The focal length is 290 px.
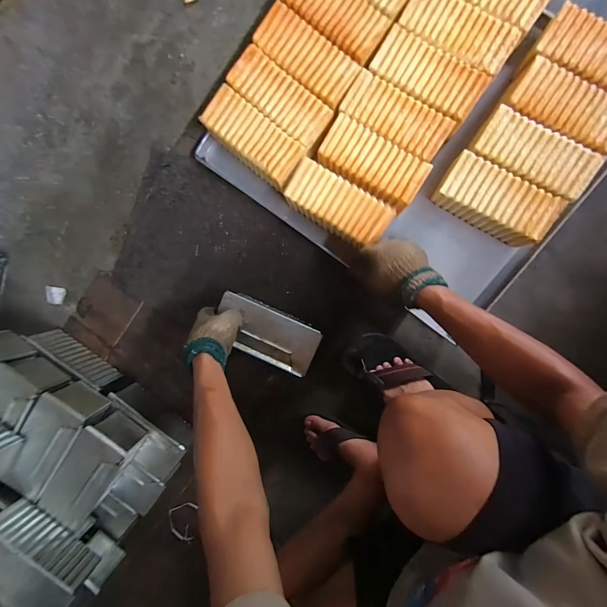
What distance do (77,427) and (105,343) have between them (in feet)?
0.72

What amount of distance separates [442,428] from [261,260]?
1.598ft

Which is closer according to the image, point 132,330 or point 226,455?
point 226,455

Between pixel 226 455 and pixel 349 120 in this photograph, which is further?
pixel 349 120

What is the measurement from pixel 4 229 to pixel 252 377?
709 mm

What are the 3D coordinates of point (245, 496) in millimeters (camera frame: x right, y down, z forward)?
(-63, 210, 321)

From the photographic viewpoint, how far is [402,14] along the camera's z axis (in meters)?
0.49

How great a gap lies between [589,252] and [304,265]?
543 millimetres

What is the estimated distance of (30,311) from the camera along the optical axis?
2.366 ft

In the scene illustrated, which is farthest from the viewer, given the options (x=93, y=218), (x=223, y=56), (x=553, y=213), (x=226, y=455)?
(x=93, y=218)

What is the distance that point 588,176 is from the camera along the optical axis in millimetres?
479

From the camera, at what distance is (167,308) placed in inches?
26.18

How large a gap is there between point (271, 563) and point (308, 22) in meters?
0.77

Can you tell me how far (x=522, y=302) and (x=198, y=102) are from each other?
2.559ft

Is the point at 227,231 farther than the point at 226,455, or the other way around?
the point at 227,231

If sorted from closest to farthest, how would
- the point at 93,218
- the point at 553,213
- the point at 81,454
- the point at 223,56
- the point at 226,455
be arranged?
the point at 226,455 < the point at 553,213 < the point at 81,454 < the point at 223,56 < the point at 93,218

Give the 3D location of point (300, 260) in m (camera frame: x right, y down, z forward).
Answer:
(-0.005, -0.091, 0.619)

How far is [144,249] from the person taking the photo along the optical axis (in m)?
0.66

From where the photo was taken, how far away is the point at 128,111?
651 millimetres

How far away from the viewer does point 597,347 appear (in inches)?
22.29

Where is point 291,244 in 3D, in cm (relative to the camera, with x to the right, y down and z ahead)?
(-2.6, -12.6, 62.4)

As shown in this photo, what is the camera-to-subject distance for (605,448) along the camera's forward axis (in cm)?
24.3

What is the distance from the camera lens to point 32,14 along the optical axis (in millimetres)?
648
